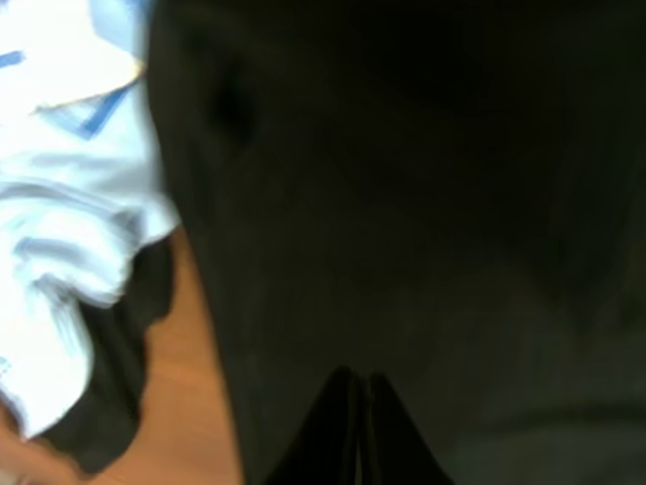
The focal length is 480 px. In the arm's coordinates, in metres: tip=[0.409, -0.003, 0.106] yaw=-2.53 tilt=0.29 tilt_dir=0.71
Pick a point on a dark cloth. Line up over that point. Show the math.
Dark cloth: pixel (498, 179)
Spot straight below the gripper: (442, 180)
Gap right in the picture ≈ 0.022 m
Gap up in the picture ≈ 0.003 m
Picture right, in the arm's axes = (cos(yaw), sin(yaw)) = (cos(-2.53), sin(-2.53)) = (-0.819, -0.574)
Picture up, in the arm's axes = (-sin(yaw), cos(yaw)) = (0.574, -0.819)
Move = gap right × picture right + gap up × picture up = 0.022 × (-0.819, -0.574) + 0.003 × (0.574, -0.819) = (-0.016, -0.015) m
Target = tip + move = (0.409, -0.003) + (-0.016, -0.015) = (0.393, -0.018) m
Distance to move = √((-0.016)² + (-0.015)²) = 0.022 m
Already lined up (within 0.02 m)? 0.022 ≥ 0.02, so no
